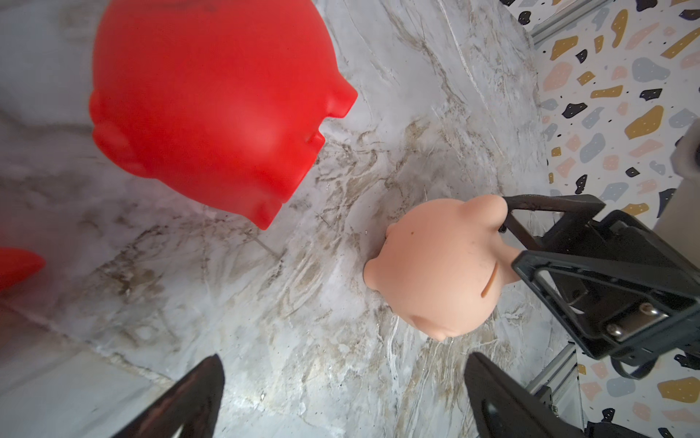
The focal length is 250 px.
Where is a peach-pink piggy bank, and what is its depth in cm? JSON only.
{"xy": [441, 271], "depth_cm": 18.0}
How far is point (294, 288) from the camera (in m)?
0.199
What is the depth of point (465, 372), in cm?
9.7
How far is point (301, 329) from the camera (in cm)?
20.0
